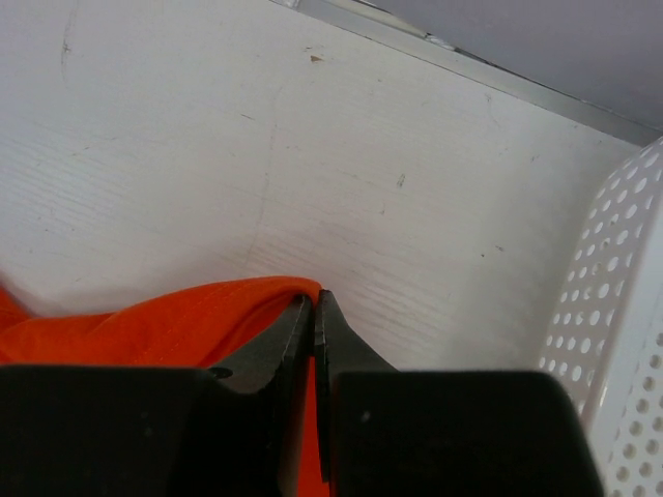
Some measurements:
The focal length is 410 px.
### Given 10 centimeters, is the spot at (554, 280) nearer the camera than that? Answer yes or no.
no

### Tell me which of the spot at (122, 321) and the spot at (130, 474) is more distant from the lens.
Looking at the spot at (122, 321) and the spot at (130, 474), the one further back is the spot at (122, 321).

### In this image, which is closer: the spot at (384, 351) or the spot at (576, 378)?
Between the spot at (384, 351) and the spot at (576, 378), the one closer to the camera is the spot at (576, 378).

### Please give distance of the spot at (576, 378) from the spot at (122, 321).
The spot at (122, 321) lies at a distance from the spot at (576, 378) of about 19.4 centimeters.

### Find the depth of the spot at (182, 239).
The spot at (182, 239) appears at a camera distance of 21.0 centimeters.

